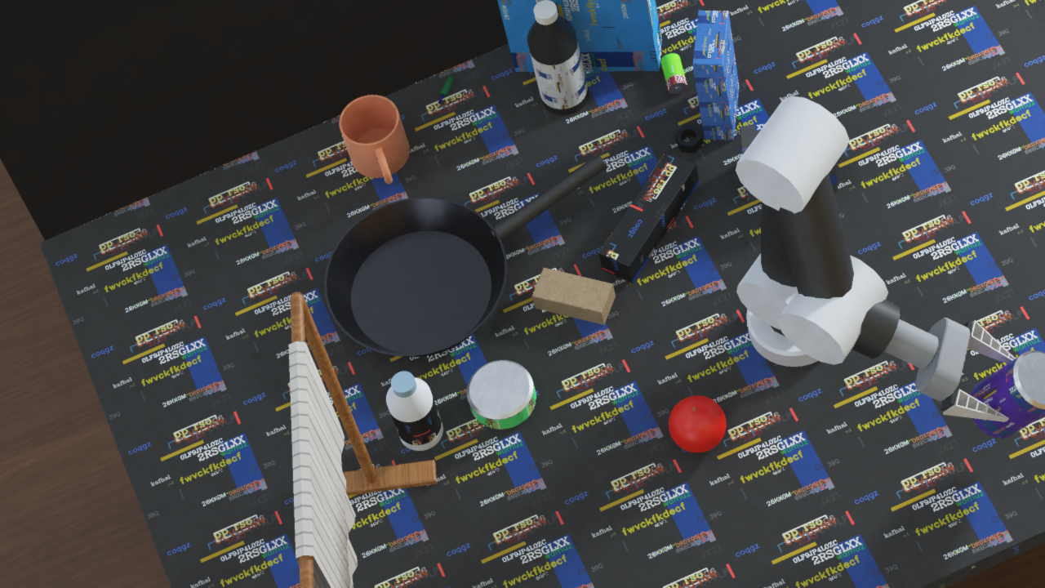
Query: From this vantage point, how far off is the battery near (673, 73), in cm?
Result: 383
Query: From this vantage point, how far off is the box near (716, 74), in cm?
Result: 367
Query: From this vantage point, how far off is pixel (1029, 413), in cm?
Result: 338
